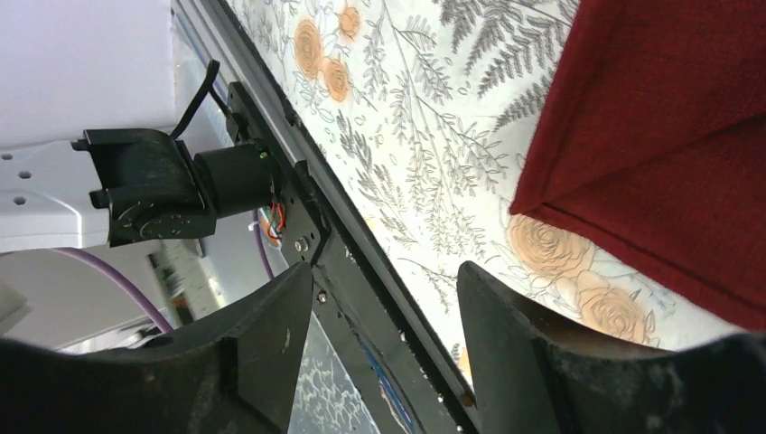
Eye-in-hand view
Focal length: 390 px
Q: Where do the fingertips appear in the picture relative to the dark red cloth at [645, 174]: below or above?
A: below
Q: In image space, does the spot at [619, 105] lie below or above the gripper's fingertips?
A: above
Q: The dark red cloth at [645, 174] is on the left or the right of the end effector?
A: right
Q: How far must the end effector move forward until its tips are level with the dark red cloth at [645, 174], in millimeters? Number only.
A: 15
